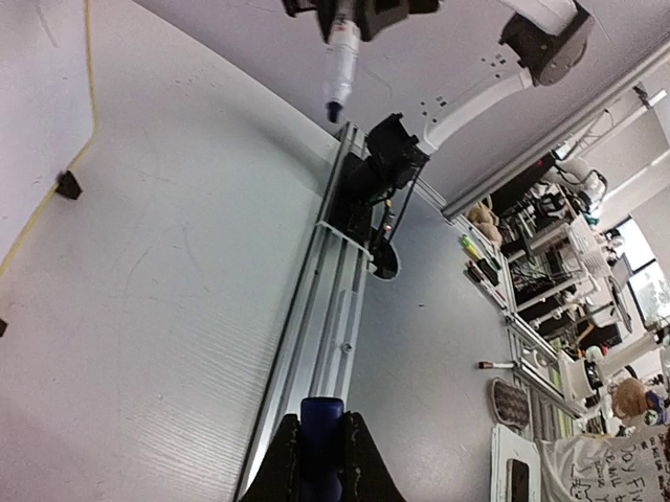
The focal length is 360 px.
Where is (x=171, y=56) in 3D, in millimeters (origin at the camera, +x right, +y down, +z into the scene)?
(-262, -318, 507)

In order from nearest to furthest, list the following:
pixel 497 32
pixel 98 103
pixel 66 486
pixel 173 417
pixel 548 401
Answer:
pixel 66 486 → pixel 173 417 → pixel 98 103 → pixel 497 32 → pixel 548 401

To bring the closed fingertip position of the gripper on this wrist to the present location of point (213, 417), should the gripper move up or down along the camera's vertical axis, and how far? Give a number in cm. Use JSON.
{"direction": "down", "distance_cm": 10.5}

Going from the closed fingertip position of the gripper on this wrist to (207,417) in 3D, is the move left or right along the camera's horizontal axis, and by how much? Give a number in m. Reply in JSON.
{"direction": "left", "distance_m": 0.107}

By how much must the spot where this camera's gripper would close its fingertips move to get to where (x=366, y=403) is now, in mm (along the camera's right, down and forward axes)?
(47, 133, 292)

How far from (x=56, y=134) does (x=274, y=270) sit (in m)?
0.29

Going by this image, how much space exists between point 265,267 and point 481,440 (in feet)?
1.42

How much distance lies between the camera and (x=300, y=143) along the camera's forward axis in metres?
0.60

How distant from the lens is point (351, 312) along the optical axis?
1.462ft

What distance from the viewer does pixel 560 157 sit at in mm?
1691

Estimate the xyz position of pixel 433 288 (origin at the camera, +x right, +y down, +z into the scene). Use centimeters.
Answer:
(19.0, 7.7, 60.6)

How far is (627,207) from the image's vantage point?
10.255ft

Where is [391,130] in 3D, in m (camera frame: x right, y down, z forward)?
(0.094, -0.166, 0.492)

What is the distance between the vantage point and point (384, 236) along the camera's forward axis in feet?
1.90

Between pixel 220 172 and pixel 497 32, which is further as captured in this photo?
pixel 497 32

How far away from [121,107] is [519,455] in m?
0.84

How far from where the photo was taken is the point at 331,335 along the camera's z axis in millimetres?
410

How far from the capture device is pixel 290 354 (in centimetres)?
36.5

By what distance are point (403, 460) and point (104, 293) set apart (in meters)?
0.38

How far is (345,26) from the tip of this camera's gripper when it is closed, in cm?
13.2

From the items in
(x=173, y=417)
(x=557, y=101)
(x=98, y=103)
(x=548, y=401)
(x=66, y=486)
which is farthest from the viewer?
(x=548, y=401)

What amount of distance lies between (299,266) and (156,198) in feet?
0.64

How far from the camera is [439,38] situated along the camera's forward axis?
1.799 feet

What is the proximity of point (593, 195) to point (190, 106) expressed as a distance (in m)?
2.03

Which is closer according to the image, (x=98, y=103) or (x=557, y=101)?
(x=98, y=103)

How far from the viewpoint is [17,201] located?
21.7 cm

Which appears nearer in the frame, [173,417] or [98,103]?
[173,417]
